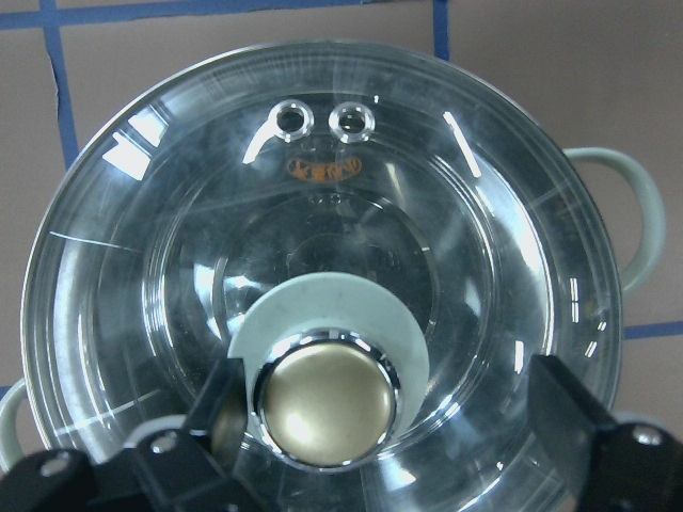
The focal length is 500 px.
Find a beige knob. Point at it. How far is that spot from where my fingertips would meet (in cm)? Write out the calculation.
Where the fingertips would meet: pixel (385, 375), depth: about 15.9 cm
Beige knob: pixel (328, 399), depth: about 14.2 cm
Forward = object depth - fingertip depth = 14.2 - 15.9 = -1.7 cm
Right of the fingertips: about -1.8 cm
Down from the fingertips: about 0.3 cm
Distance = sqrt(forward^2 + right^2 + down^2) = sqrt((-1.7)^2 + (-1.8)^2 + 0.3^2) = 2.5 cm
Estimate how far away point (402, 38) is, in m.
0.313
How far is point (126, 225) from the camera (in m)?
0.193
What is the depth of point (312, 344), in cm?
14.2
